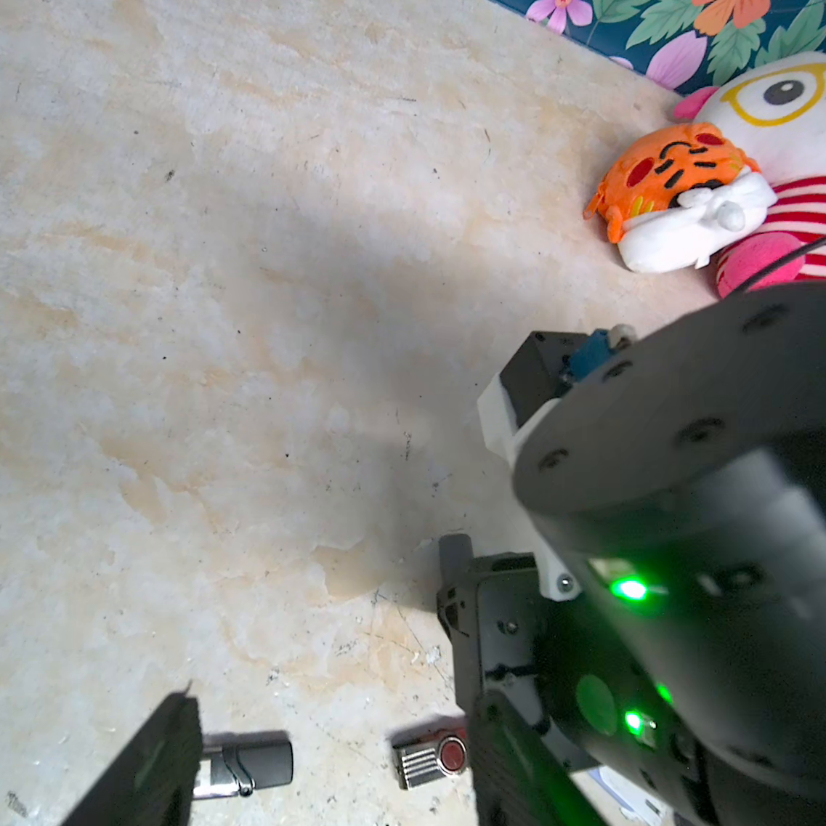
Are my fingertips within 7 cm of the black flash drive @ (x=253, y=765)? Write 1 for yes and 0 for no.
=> 0
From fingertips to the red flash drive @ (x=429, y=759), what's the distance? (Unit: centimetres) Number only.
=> 18.0
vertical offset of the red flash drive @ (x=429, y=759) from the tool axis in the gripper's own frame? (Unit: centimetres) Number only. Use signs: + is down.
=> 15.4
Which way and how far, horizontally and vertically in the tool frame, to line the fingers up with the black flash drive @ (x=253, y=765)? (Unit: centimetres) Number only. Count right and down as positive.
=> -4.3, 14.0
